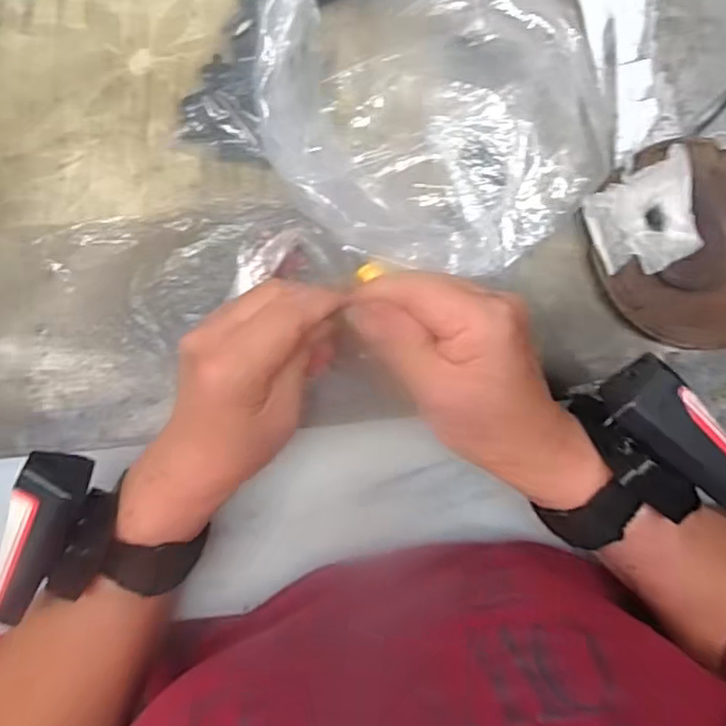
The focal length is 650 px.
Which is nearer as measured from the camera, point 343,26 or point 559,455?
point 559,455

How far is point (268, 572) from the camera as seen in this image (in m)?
0.375

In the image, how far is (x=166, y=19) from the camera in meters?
0.367

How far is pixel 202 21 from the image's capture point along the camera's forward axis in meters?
0.369

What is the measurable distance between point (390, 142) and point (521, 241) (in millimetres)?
96

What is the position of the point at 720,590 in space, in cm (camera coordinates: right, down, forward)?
(15.0, 9.3, 30.0)

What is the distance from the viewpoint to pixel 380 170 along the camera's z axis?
0.365 meters

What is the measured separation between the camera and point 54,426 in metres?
0.367

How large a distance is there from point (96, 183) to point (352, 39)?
0.590ft

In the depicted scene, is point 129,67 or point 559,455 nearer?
point 559,455

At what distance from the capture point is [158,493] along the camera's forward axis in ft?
0.978

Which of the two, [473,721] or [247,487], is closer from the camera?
[473,721]

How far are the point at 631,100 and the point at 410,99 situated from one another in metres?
0.133

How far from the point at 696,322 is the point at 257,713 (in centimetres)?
29.8

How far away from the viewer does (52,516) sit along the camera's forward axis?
0.910 ft

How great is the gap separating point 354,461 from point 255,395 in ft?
0.410

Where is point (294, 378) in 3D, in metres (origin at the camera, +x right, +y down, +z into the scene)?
(-0.032, 0.005, 0.294)

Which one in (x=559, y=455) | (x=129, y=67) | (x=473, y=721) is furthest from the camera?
(x=129, y=67)

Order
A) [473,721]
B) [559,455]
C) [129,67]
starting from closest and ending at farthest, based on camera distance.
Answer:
1. [473,721]
2. [559,455]
3. [129,67]

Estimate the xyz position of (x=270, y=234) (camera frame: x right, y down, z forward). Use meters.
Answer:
(-0.054, -0.076, 0.360)

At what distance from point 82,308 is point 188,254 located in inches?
2.61

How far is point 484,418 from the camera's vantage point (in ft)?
0.895

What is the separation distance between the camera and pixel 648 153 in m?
0.367
